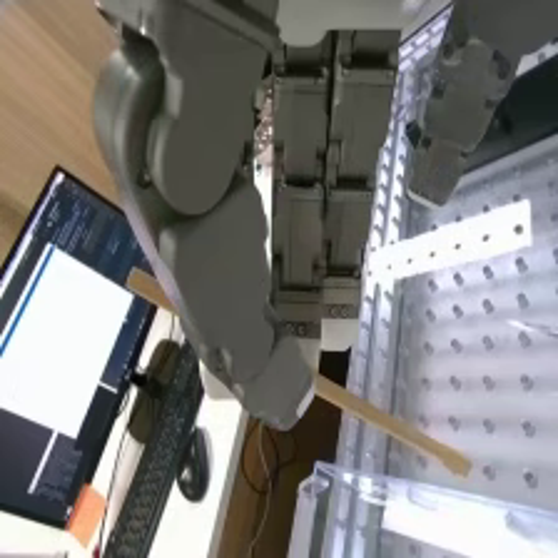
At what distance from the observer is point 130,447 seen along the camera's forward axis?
2.908 feet

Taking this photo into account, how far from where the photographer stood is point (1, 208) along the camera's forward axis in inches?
82.14

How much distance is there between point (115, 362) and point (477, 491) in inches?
31.45

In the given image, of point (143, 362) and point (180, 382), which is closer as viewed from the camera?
point (180, 382)

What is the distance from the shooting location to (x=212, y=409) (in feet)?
2.16

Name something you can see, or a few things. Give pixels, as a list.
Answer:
- clear container (335, 479)
- chopstick (399, 429)

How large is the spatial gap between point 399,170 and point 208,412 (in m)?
0.48

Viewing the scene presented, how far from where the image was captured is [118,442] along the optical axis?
38.20 inches

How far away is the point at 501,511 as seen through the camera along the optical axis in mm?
186

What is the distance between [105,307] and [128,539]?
1.286ft

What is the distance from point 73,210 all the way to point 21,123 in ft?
5.62

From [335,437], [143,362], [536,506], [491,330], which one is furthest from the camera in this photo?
[335,437]

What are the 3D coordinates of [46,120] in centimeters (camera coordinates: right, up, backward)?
(-147.2, 73.7, -210.5)

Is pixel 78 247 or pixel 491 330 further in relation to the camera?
pixel 78 247

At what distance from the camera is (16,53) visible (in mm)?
2063

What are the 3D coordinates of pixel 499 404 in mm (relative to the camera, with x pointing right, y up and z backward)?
(162, -72, -253)

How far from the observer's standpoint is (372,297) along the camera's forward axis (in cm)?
38.9

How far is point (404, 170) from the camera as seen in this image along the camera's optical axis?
42.8 centimetres
